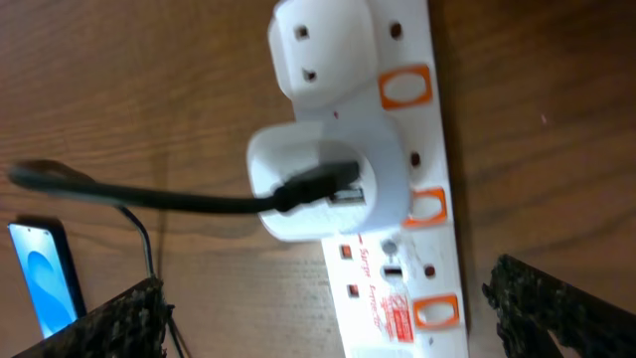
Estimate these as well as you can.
Fingertips to the phone: how far? I need it in centimeters.
33 cm
